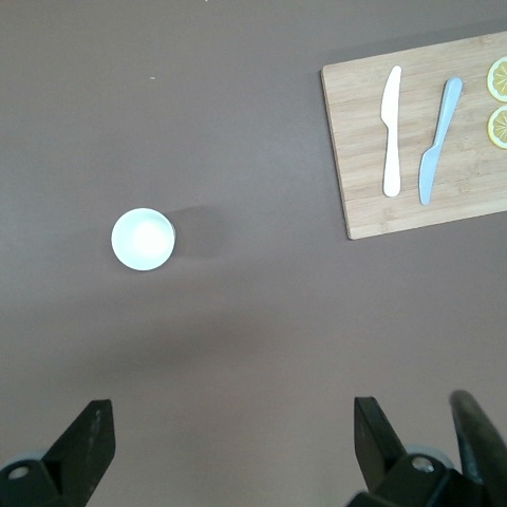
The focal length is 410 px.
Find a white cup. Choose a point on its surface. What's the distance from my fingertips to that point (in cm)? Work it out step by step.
Where the fingertips would meet: pixel (233, 404), depth ≈ 16.4 cm
White cup: pixel (144, 235), depth ≈ 52.6 cm
Ahead = object depth - fingertip depth = 52.6 - 16.4 = 36.2 cm
Right of the fingertips ≈ -13.9 cm
Down from the fingertips ≈ -8.6 cm
Straight-line distance = √(ahead² + right² + down²) = √(36.2² + (-13.9)² + (-8.6)²) = 39.7 cm
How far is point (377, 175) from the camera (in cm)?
55.9
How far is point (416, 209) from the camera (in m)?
0.566
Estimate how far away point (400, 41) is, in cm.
55.3
